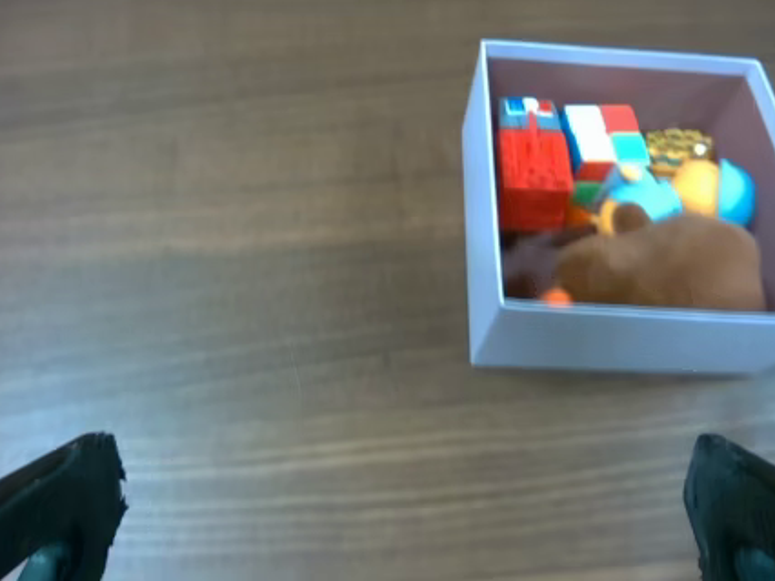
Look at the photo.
1. How far away along the pointing direction is the brown plush toy seen at column 683, row 261 from the gripper fingertips? Round it.
0.21 m
2. how far left-right is the brown plush toy seen at column 683, row 261 relative to the hand
Round it.
right: 0.15 m
